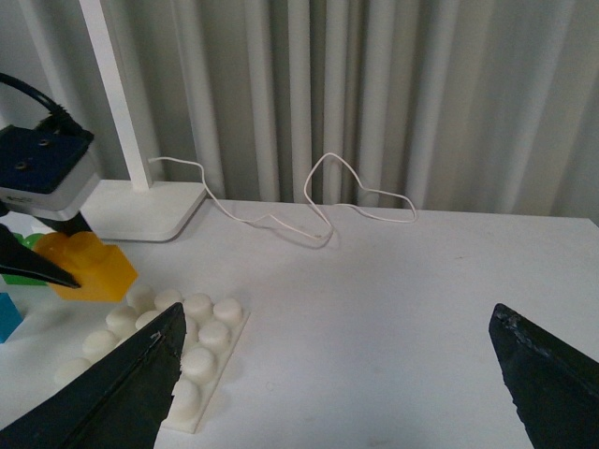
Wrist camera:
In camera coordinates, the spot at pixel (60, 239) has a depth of 28 centimeters.
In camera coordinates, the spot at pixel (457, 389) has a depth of 30 centimeters.
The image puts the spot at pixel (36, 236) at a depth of 41 centimeters.
